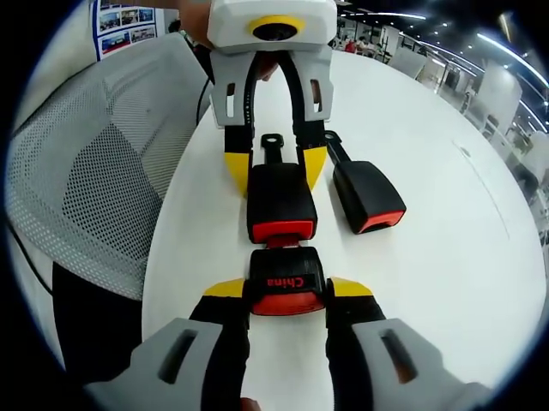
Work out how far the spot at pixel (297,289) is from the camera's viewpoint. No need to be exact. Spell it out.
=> Ten centimetres
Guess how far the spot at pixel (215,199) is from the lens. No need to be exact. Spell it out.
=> Eighteen centimetres
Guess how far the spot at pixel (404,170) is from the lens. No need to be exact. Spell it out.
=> Twenty centimetres
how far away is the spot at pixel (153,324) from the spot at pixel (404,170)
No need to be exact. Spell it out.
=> Thirty-three centimetres
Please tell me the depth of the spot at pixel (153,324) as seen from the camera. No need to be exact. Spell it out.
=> Ten centimetres
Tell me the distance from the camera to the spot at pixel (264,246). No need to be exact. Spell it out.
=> Fifteen centimetres
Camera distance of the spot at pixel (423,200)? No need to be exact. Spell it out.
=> Eighteen centimetres
